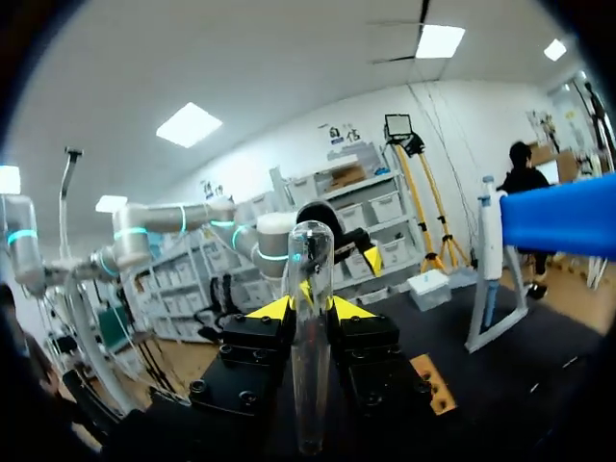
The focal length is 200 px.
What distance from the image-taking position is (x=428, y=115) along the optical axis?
81.58 inches

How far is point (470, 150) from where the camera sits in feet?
6.443

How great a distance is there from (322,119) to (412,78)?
1.448m

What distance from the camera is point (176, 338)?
2.403m

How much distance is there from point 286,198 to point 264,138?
1193 mm

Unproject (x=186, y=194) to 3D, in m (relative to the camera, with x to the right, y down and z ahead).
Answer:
(-2.085, -0.498, 2.879)

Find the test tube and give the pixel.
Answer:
(310, 336)

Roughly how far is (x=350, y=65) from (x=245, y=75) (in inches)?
43.83

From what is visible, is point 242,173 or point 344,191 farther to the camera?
point 242,173

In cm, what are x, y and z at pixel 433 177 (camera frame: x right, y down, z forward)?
(145.5, -56.8, 207.9)

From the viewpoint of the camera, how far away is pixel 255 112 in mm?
2121

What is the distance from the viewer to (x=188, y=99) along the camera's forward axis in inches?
57.41

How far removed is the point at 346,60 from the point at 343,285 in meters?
2.303

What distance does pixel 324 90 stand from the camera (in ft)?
6.807

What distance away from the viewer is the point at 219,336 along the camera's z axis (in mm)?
1506

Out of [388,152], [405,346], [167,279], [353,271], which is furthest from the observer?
[167,279]

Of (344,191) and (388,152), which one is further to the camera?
(388,152)

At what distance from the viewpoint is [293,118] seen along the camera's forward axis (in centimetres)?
247.0
